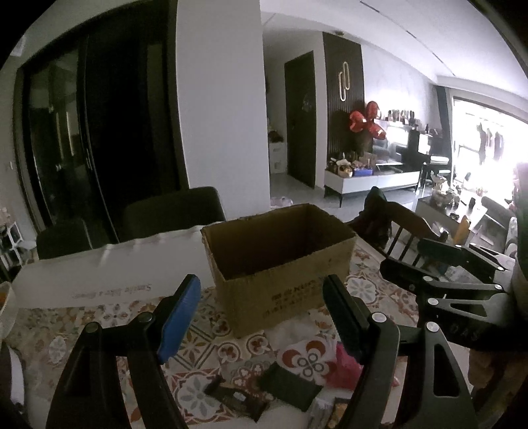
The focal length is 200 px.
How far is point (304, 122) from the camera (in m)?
2.74
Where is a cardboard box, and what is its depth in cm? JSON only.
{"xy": [259, 252], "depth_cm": 42.0}
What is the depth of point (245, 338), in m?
0.31
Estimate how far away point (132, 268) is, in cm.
47.6
